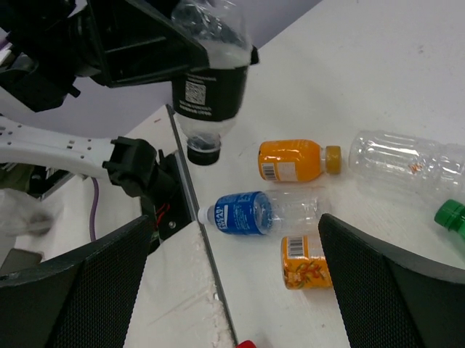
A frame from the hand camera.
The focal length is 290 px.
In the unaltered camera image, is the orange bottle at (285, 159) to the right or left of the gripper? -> Right.
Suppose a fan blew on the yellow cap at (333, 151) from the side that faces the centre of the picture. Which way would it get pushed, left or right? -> Right.
